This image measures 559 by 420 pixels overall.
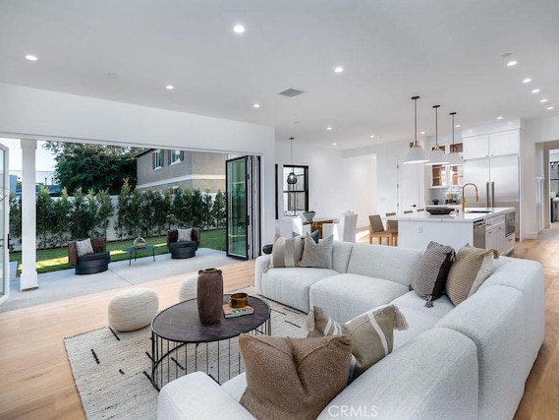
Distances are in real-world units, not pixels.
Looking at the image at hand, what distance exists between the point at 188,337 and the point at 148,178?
12.8 meters

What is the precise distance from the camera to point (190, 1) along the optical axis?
8.29ft

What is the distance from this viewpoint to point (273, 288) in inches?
146

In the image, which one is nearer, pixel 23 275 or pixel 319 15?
pixel 319 15

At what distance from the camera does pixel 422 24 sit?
287 cm

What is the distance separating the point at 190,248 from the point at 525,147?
26.6 feet

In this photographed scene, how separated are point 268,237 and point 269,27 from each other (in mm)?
4435

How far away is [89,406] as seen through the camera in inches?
80.7

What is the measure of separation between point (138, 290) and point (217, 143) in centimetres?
347

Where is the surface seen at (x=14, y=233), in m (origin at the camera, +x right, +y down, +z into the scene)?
(-6.43, 0.57, 7.80)

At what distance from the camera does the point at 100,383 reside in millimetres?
2309

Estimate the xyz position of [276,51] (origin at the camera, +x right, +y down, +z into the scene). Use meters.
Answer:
(-0.03, -1.72, 3.39)

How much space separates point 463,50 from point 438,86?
3.85ft

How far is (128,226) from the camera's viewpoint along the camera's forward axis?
957 centimetres

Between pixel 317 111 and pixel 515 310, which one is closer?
pixel 515 310

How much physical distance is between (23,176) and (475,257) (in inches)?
236

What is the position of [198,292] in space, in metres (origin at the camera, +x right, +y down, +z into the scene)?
(-0.57, 0.59, 2.26)

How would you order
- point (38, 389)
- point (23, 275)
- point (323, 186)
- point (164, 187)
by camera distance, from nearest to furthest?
point (38, 389) → point (23, 275) → point (323, 186) → point (164, 187)

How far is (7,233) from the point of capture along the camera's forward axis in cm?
448

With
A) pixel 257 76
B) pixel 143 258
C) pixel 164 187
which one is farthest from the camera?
pixel 164 187

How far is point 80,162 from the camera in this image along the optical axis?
1265cm

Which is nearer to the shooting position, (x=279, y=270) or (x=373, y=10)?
(x=373, y=10)

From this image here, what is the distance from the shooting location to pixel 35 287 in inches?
200
